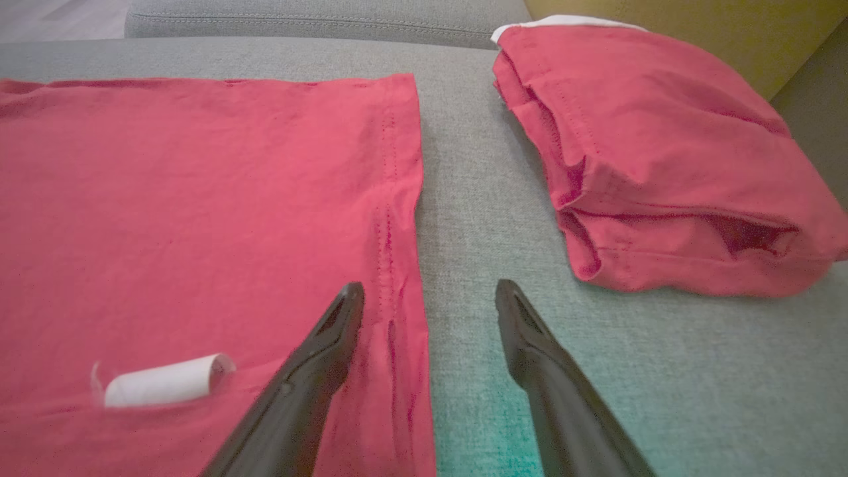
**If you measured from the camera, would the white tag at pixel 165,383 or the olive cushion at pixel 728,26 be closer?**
white tag

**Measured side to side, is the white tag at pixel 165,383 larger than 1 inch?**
No.

